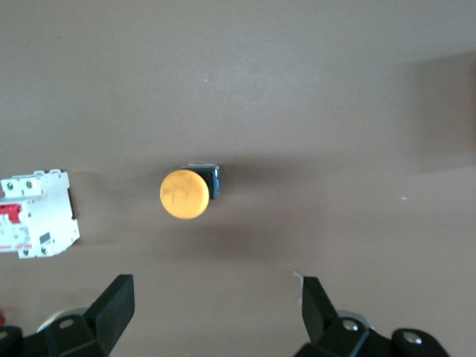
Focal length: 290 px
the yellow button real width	3.8cm
